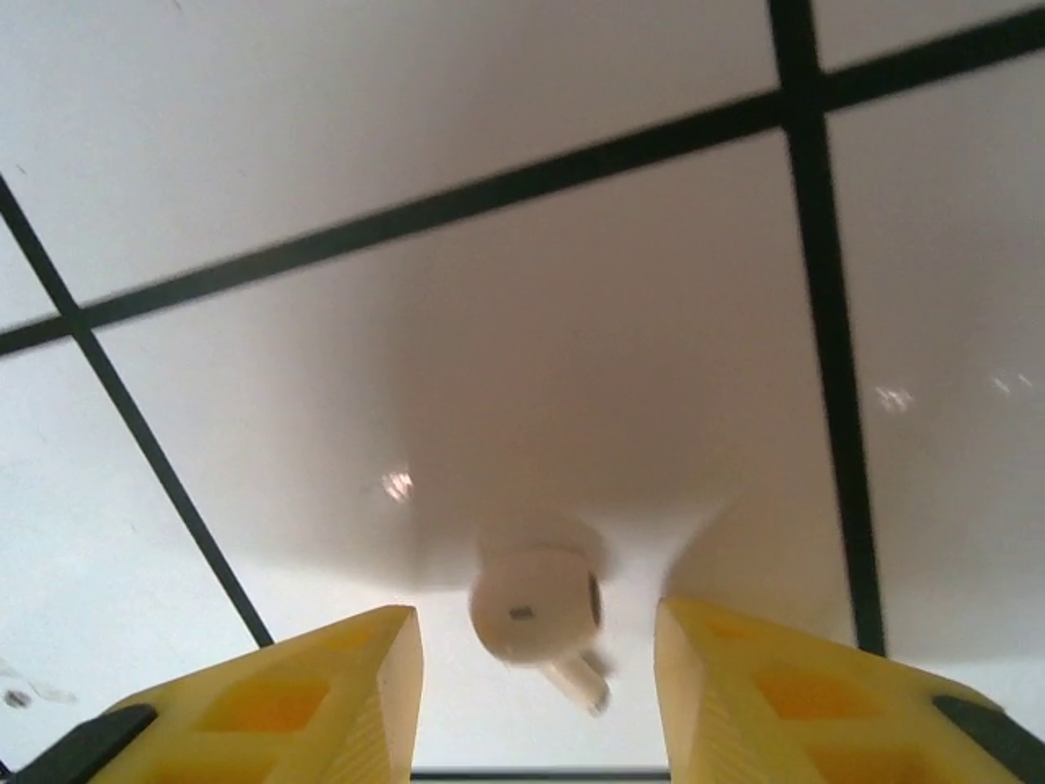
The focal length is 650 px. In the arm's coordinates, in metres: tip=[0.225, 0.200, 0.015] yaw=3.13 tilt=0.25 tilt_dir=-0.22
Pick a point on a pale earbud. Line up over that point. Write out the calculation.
Pale earbud: at (534, 596)
Going straight down, the gripper lands at: (536, 636)
Error right in the image ~ 0.000 m
Error up in the image ~ 0.008 m
Image right, in the arm's axes = (cos(yaw), sin(yaw)) = (cos(3.13), sin(3.13)) = (-1.000, 0.012)
Image up, in the arm's axes = (-sin(yaw), cos(yaw)) = (-0.012, -1.000)
Move = error right * image right + error up * image up = 0.000 * (-1.000, 0.012) + 0.008 * (-0.012, -1.000) = (0.000, -0.008) m
Target = tip + move = (0.225, 0.200) + (0.000, -0.008) = (0.225, 0.192) m
Distance to move = sqrt(0.000**2 + (-0.008)**2) = 0.008 m
Lined up before the move (within 0.02 m)? 0.008 < 0.02, so yes
